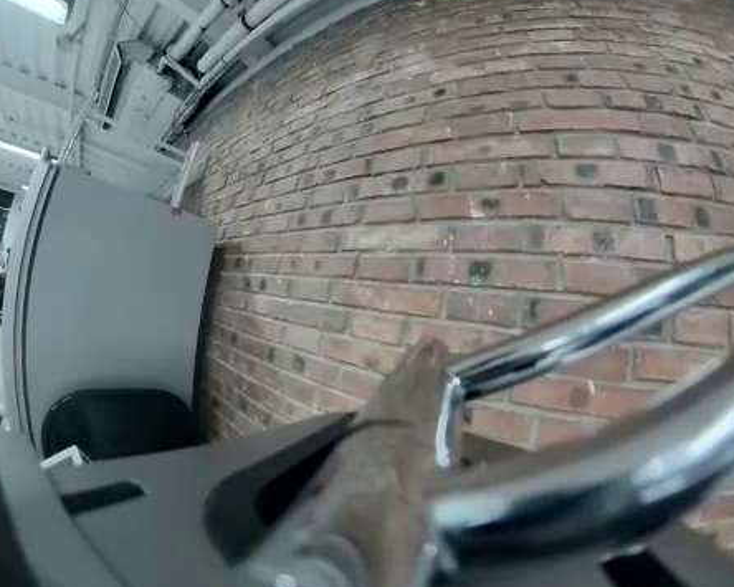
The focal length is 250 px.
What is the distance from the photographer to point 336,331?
0.51 m

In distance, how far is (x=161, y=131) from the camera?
1.52 m

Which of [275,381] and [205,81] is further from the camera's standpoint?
[205,81]

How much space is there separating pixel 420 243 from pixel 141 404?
78.2 centimetres

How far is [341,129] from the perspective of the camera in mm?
596

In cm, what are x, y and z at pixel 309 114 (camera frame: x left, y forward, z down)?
(17.9, 68.3, -56.9)

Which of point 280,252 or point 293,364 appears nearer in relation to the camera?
point 293,364

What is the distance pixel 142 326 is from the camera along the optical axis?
52.9cm

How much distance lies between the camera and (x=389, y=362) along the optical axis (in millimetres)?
437

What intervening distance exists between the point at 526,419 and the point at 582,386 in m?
0.10

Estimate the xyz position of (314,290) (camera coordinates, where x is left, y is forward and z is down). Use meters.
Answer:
(0.116, 0.550, -0.007)

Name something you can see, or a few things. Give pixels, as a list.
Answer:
- chrome arm rods [622,314]

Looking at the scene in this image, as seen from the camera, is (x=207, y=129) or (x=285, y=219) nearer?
(x=285, y=219)

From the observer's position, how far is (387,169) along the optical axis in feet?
1.65

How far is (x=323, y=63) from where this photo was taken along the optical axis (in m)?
0.72

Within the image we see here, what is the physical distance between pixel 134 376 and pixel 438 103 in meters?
1.02

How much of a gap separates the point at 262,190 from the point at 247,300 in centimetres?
35.5

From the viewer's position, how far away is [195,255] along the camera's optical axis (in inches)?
25.70
